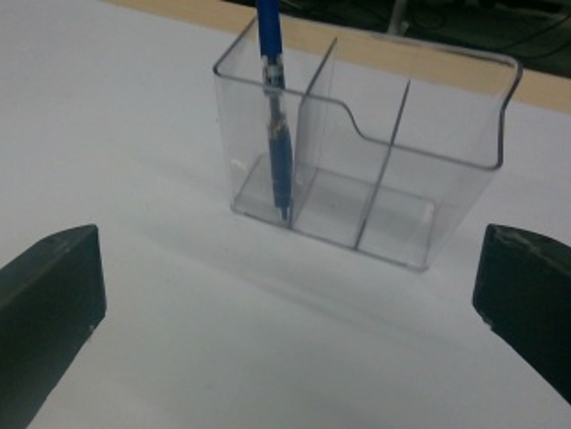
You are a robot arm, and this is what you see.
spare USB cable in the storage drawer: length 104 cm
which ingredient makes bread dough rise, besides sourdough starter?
Yeast
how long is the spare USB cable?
104 cm
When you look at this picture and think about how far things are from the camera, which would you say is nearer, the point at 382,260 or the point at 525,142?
Looking at the point at 382,260 and the point at 525,142, what sits nearer the lens is the point at 382,260.
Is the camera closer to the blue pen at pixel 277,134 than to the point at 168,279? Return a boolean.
true
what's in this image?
A clear plastic organizer with a blue pen standing in one compartment, on a white surface between two dark gripper fingers.
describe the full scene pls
A transparent divided container sits on a white surface, with a blue pen upright in its left compartment and the other compartments empty. Dark gripper fingers come in from the left and right edges. A light wood-coloured strip runs along the top, with a dark area and some cables beyond it at the upper right.
